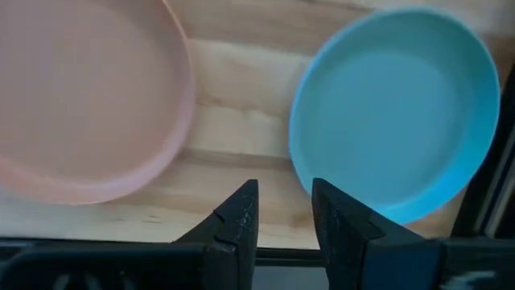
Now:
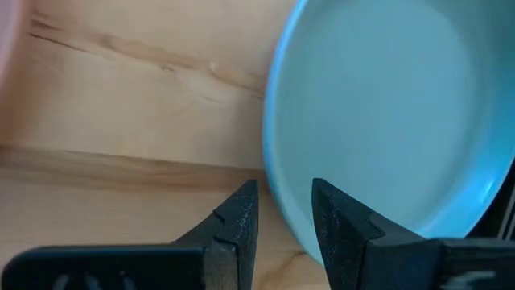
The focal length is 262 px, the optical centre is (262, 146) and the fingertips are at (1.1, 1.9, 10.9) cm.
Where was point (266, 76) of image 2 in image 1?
[290, 110]
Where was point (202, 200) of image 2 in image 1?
[259, 173]
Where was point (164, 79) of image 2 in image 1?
[241, 115]
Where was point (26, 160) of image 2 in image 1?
[193, 154]
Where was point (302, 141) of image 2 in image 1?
[311, 143]
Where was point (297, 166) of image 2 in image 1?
[310, 159]
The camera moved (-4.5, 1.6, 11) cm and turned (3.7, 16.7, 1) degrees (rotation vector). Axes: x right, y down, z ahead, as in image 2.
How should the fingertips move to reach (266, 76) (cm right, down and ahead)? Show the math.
Same point in image 1: (290, 110)
Lens distortion: small
Without the rotation = (290, 110) rotated by (-3.7, -16.7, -1) degrees = (213, 127)
Parallax in x = 213 - 266 = -53 px
Pixels from centre = 213 - 262 = -49 px
Depth = (focal length * move right - pixels from centre * move ahead) / parallax = (262 * (-4.5) - (-49) * 11) / (-53) = (-1179 - (-539)) / (-53) = -640 / (-53) = 12.1 cm
Right of the camera = (x - centre x) * depth / focal length = (266 - 262) * 12.1 / 262 = 0.2 cm
Down from the camera = (y - centre y) * depth / focal length = (76 - 146) * 12.1 / 262 = -3.2 cm
From the fingertips = (right, down, depth) - fingertips = (0.2, -3.2, 12.1) - (1.1, 1.9, 10.9) = (-0.9, -5.1, 1.2) cm
Between the fingers? no
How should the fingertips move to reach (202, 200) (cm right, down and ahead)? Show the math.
Same point in image 1: (259, 173)
Lens distortion: small
Without the rotation = (259, 173) rotated by (-3.7, -16.7, -1) degrees = (180, 193)
Parallax in x = 180 - 202 = -22 px
Pixels from centre = 180 - 262 = -82 px
Depth = (focal length * move right - pixels from centre * move ahead) / parallax = (262 * (-4.5) - (-82) * 11) / (-22) = (-1179 - (-902)) / (-22) = -277 / (-22) = 12.6 cm
Right of the camera = (x - centre x) * depth / focal length = (202 - 262) * 12.6 / 262 = -2.9 cm
Down from the camera = (y - centre y) * depth / focal length = (200 - 146) * 12.6 / 262 = 2.6 cm
From the fingertips = (right, down, depth) - fingertips = (-2.9, 2.6, 12.6) - (1.1, 1.9, 10.9) = (-4.0, 0.7, 1.7) cm
Between the fingers? maybe
